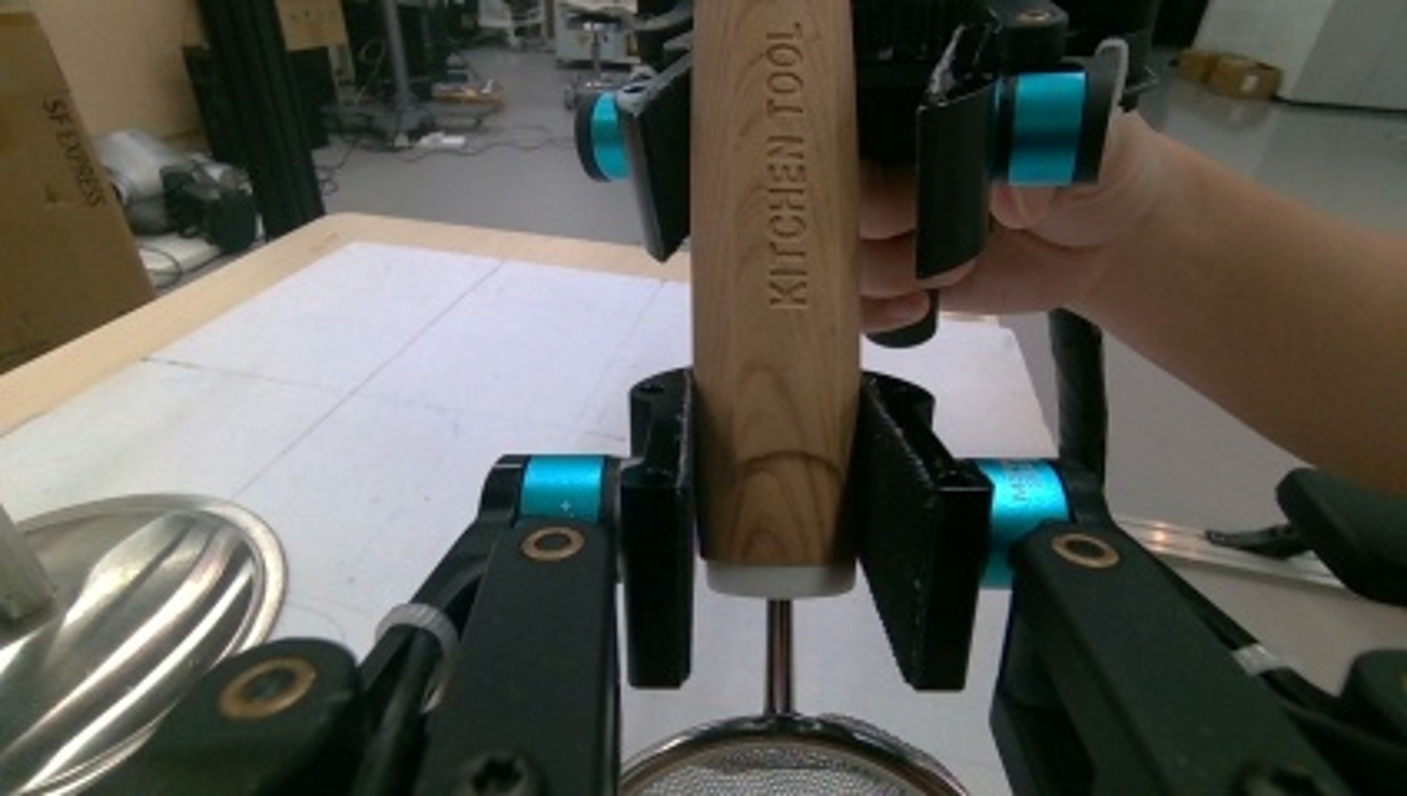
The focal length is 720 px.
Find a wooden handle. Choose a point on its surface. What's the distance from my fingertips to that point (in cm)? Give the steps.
Where the fingertips would meet: pixel (765, 445), depth ≈ 11.4 cm
Wooden handle: pixel (774, 164), depth ≈ 8.8 cm
Forward = object depth - fingertip depth = 8.8 - 11.4 = -2.6 cm
Right of the fingertips ≈ -0.1 cm
Down from the fingertips ≈ -3.6 cm
Distance = √(forward² + right² + down²) = √((-2.6)² + (-0.1)² + (-3.6)²) = 4.4 cm
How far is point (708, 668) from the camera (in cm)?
25.6
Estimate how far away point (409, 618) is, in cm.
6.6
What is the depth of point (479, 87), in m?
3.573
